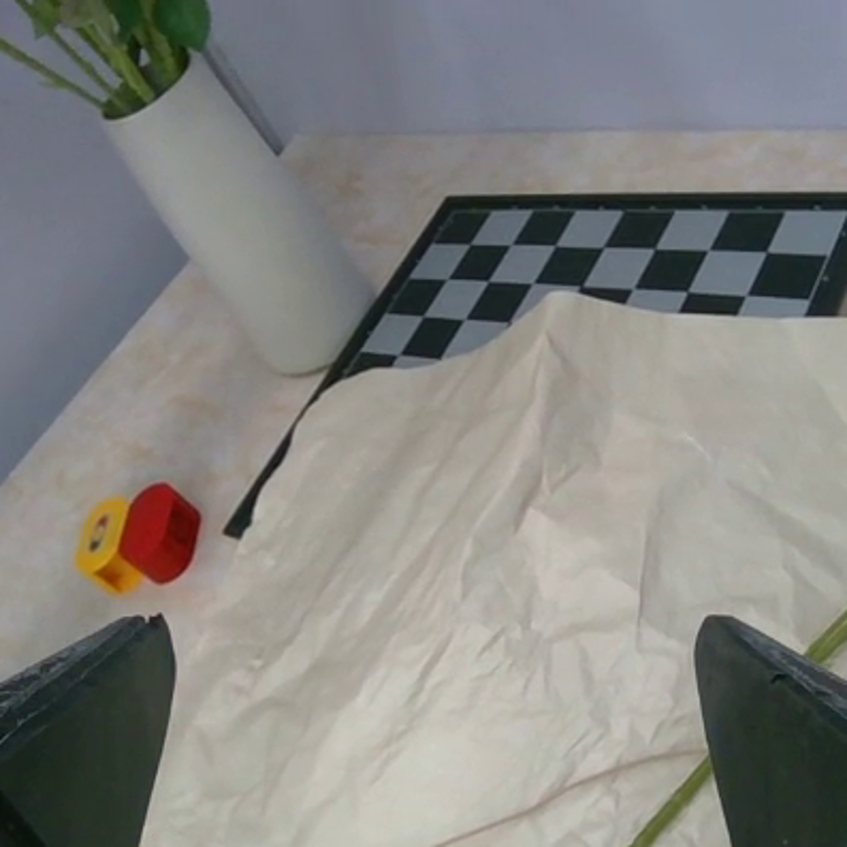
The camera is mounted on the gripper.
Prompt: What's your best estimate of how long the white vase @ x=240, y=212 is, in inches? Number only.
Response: 7.8

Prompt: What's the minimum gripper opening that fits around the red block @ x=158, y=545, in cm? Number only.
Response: 5.3

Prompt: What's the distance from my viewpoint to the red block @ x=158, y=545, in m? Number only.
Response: 0.599

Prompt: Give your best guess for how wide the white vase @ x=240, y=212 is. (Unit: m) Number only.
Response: 0.087

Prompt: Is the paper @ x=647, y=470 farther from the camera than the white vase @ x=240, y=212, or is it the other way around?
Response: white vase

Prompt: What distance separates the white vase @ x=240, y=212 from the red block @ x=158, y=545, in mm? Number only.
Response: 219

